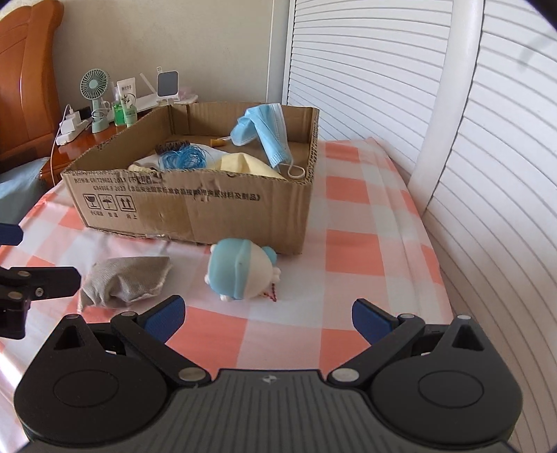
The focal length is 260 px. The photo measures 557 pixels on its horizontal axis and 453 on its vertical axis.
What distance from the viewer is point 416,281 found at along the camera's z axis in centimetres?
21.8

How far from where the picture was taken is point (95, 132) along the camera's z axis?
641 millimetres

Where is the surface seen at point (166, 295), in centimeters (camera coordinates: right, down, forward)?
(-9.2, 5.7, 19.6)

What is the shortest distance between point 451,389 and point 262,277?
0.153m

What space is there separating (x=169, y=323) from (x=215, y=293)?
0.102 metres

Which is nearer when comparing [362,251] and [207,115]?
[362,251]

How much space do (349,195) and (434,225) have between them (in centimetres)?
14.4

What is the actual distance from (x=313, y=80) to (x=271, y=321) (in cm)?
74.3

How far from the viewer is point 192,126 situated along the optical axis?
0.410 meters

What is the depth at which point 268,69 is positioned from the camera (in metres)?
0.892

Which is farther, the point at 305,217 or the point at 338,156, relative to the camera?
the point at 338,156

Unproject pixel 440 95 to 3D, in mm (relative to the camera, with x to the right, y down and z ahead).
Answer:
(218, -178, 268)

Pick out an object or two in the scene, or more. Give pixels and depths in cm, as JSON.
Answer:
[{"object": "blue face mask", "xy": [267, 131], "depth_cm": 29.3}, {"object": "round blue-and-white plush toy", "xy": [239, 274], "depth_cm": 17.6}]

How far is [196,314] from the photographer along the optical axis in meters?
0.187

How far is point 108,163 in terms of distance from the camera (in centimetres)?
27.2

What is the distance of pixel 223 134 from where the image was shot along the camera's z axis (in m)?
0.416

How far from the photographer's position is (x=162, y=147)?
0.311 meters

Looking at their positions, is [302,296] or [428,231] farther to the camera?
[428,231]
